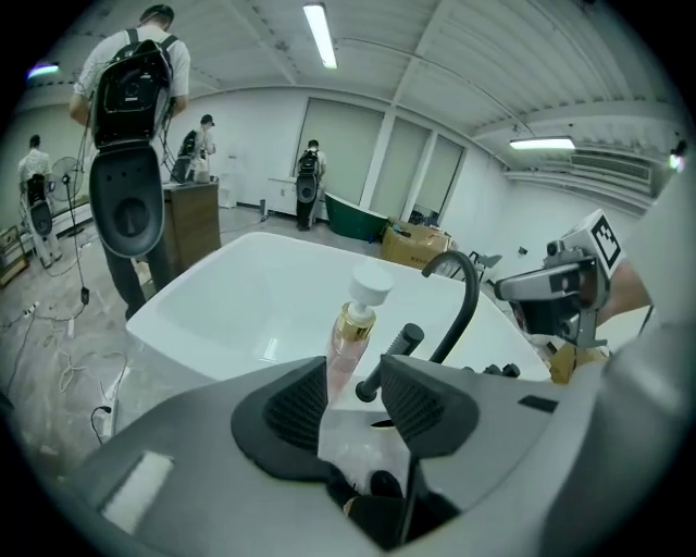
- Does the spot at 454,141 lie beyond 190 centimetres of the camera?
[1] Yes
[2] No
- [1]
